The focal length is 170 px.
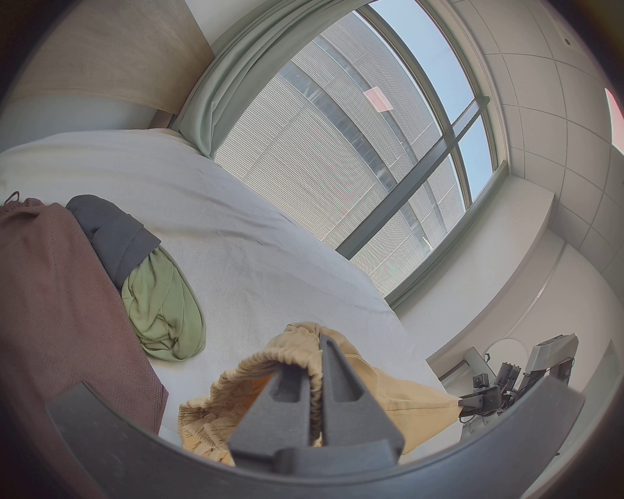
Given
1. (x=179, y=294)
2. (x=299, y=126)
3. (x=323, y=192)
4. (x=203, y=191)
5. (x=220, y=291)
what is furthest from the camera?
(x=323, y=192)

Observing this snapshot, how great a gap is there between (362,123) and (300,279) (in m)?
1.196

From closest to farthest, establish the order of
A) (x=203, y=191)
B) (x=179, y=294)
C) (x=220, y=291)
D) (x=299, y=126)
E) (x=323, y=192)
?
(x=179, y=294) < (x=220, y=291) < (x=203, y=191) < (x=299, y=126) < (x=323, y=192)

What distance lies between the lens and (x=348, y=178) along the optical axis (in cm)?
122.9

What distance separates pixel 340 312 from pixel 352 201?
1.034 meters

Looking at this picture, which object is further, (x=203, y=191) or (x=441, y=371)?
(x=441, y=371)

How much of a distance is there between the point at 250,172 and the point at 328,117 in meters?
0.641

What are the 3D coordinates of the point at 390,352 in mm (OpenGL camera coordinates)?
(319, -415, -576)

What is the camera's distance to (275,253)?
546mm

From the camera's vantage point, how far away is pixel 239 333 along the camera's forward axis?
0.774 feet

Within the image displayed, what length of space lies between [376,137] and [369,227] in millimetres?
746

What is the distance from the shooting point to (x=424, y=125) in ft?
3.666

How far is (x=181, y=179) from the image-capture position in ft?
1.345

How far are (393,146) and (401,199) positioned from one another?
0.456 metres

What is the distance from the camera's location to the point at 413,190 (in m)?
1.285

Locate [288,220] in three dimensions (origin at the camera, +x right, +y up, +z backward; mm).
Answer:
(-142, 180, -1030)

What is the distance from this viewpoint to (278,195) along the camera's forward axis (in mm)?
1145

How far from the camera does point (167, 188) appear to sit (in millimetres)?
326

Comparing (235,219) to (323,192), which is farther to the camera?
(323,192)

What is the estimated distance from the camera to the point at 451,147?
3.740 feet

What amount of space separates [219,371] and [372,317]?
749 mm

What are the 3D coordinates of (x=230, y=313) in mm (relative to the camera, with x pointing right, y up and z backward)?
(-134, -105, -253)

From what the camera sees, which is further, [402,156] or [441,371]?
[441,371]
